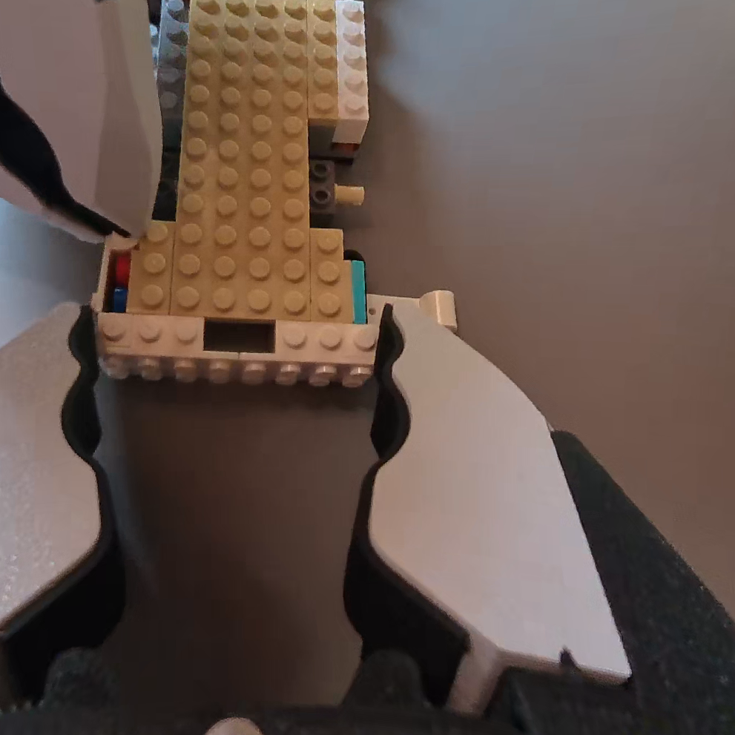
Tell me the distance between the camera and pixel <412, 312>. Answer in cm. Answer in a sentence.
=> The camera is 12.5cm from pixel <412, 312>.
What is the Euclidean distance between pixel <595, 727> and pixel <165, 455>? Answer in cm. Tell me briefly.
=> Around 10.3cm.
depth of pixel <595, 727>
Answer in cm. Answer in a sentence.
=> Pixel <595, 727> sits about 6.3cm away.
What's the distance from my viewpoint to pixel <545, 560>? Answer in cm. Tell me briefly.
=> Close to 7.9cm.
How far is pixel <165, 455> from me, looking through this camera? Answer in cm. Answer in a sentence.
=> It's roughly 13.7cm from the lens.
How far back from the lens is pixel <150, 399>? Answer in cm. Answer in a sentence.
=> I'd estimate 14.0cm.
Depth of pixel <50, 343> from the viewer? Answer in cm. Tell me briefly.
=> 9.9cm.
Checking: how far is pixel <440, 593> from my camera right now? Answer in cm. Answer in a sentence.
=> It's 7.2cm away.
